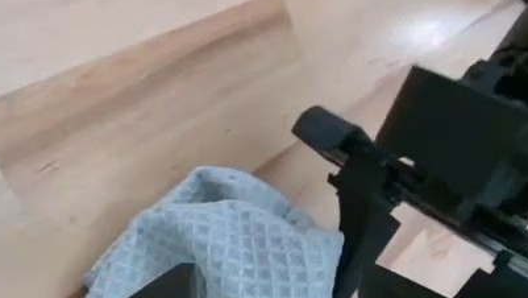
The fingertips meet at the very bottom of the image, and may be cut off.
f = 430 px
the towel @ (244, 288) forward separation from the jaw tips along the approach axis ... 53 mm
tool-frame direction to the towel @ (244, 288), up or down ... down
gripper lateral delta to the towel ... 9 mm left
